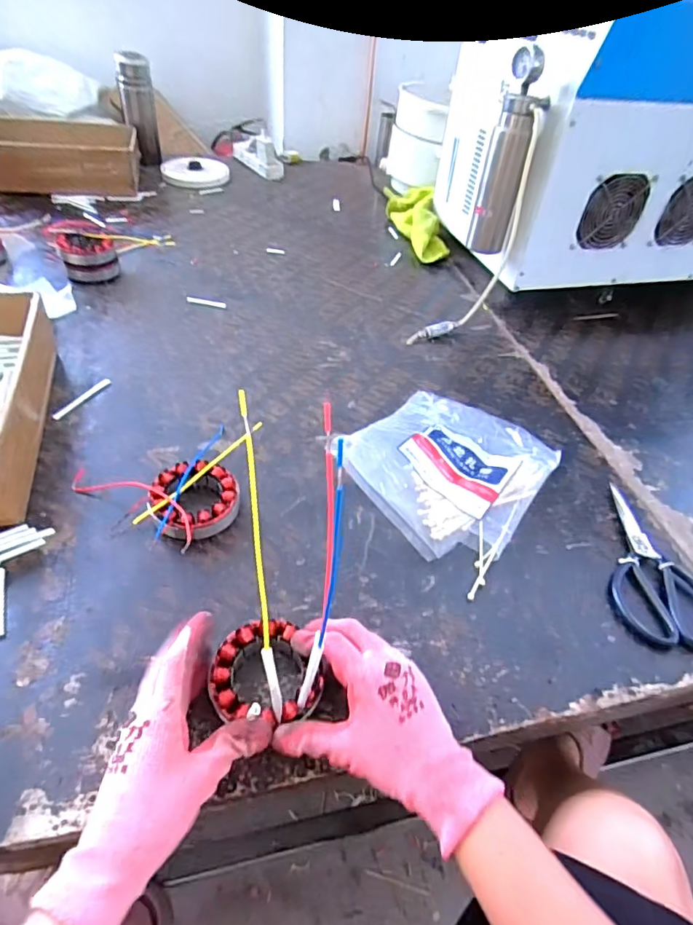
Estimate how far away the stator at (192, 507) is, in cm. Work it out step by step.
Edge pixels: (147, 503), (240, 503)
Physical span ≈ 9.4 cm
Span in the image = 240 - 147 = 93 px
Focal length ≈ 500 px
Depth = focal length · physical span / span in the image = 500 · 9.4 / 93 = 50.5 cm
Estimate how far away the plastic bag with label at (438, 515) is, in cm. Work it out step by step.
Edge pixels: (347, 435), (511, 540)
Physical span ≈ 22.5 cm
Span in the image = √((511 - 347)² + (540 - 435)²) = 195 px
Depth = focal length · physical span / span in the image = 500 · 22.5 / 195 = 57.7 cm
